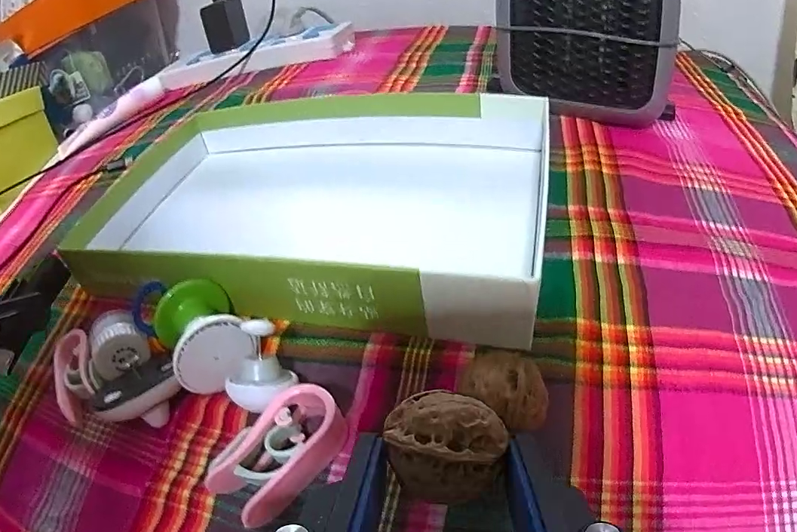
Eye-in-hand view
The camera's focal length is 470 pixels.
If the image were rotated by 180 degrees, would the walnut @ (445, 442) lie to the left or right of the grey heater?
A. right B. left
A. right
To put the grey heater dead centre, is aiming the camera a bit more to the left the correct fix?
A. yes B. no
B. no
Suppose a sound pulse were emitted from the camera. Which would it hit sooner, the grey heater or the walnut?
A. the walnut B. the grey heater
A. the walnut
